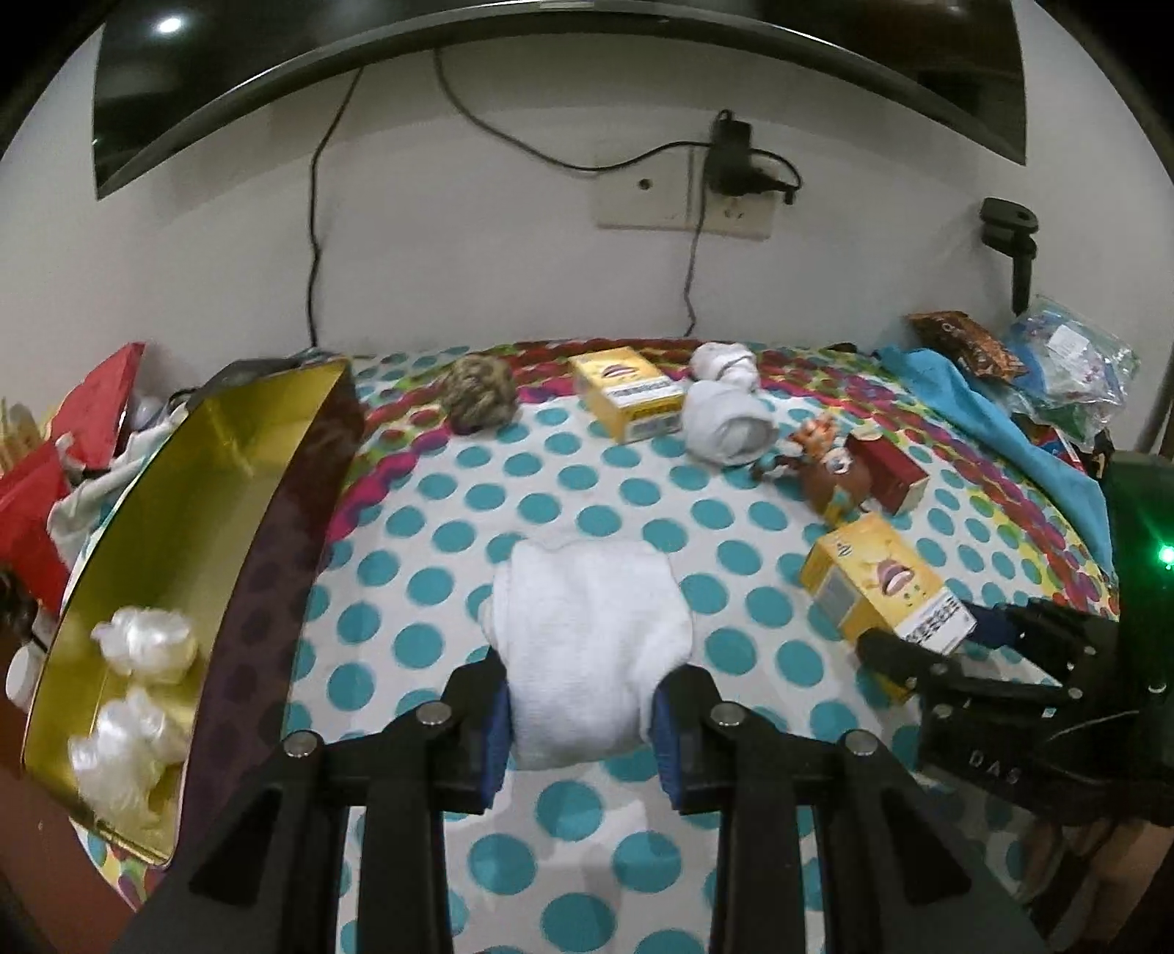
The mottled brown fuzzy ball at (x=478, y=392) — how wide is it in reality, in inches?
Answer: 2.1 in.
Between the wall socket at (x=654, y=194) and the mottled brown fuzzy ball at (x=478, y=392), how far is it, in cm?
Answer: 25.2 cm.
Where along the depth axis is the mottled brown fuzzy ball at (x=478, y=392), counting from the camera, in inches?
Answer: 11.3 in.
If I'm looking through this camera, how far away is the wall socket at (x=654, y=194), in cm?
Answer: 33.3 cm.
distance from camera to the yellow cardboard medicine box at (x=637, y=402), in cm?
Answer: 28.2 cm.
